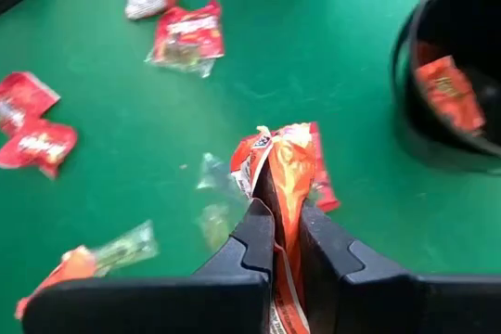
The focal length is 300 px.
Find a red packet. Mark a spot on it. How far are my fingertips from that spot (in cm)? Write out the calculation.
Where the fingertips would meet: at (291, 216), depth ≈ 10.9 cm
Red packet: at (21, 97), depth ≈ 37.3 cm
Ahead = object depth - fingertip depth = 37.3 - 10.9 = 26.4 cm
Right of the fingertips ≈ -31.0 cm
Down from the fingertips ≈ -10.2 cm
Distance = √(ahead² + right² + down²) = √(26.4² + (-31.0)² + (-10.2)²) = 42.0 cm
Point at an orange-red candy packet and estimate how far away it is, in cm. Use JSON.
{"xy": [448, 88], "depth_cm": 27.2}
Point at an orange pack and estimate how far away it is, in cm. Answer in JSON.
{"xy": [284, 148], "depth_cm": 10.4}
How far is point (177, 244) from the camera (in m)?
0.30
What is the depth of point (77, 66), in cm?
37.9
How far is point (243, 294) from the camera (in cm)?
3.5
